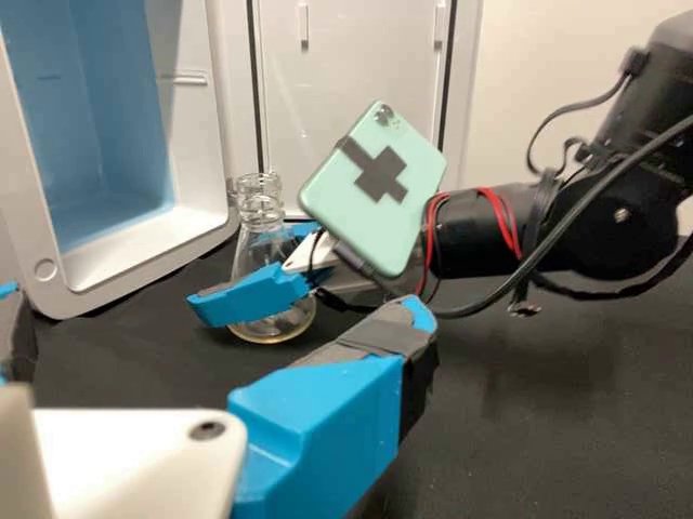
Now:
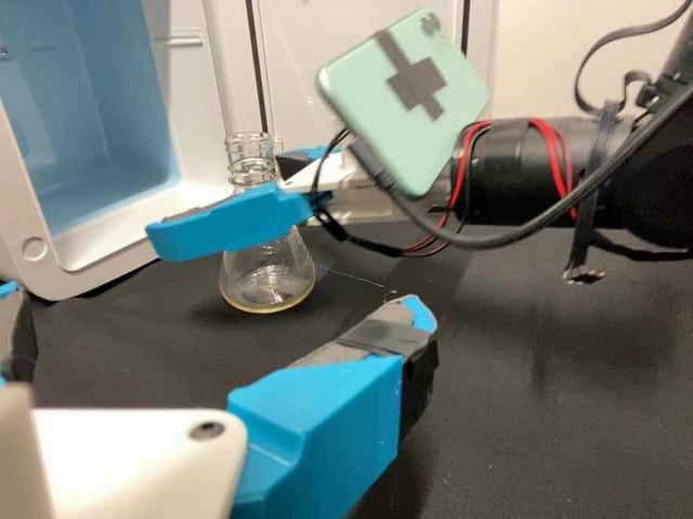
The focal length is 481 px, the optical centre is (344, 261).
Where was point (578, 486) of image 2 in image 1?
[542, 490]
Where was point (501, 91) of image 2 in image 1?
[475, 138]
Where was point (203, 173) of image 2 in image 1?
[197, 201]
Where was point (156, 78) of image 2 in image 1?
[158, 111]
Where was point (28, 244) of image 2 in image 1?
[40, 266]
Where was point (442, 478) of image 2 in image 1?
[427, 483]
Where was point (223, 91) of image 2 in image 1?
[223, 127]
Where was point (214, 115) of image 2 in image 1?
[213, 148]
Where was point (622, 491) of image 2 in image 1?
[578, 494]
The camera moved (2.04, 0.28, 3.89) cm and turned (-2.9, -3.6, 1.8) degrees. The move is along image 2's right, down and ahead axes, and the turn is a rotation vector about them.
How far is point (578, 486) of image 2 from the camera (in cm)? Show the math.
Match in image 1: (542, 490)
Lens distortion: small
With the camera's turn undone = (542, 490) rotated by (2.9, 3.6, -1.8) degrees = (580, 460)
Parallax in y = 460 - 486 = -26 px
Pixels from centre = 460 - 261 = 199 px
Depth = (focal length × move down - pixels from centre × move ahead) / parallax = (481 × 0.28 - 199 × 3.89) / (-26) = (134.68 - 774.11) / (-26) = -639.43 / (-26) = 24.6 cm
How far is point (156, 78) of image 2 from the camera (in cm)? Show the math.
Match in image 1: (158, 111)
Lens distortion: small
With the camera's turn undone = (158, 111) rotated by (2.9, 3.6, -1.8) degrees = (184, 93)
Parallax in x = 184 - 156 = 28 px
Pixels from centre = 184 - 344 = -160 px
Depth = (focal length × move right - pixels from centre × move ahead) / parallax = (481 × 2.04 - (-160) × 3.89) / 28 = (981.24 - (-622.4)) / 28 = 1603.64 / 28 = 57.3 cm
